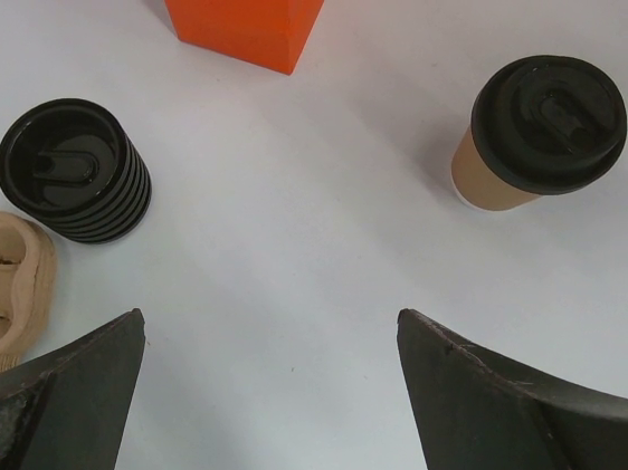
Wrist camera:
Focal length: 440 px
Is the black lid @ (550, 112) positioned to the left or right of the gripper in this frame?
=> right
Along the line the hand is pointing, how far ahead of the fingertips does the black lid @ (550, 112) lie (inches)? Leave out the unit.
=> 5.9
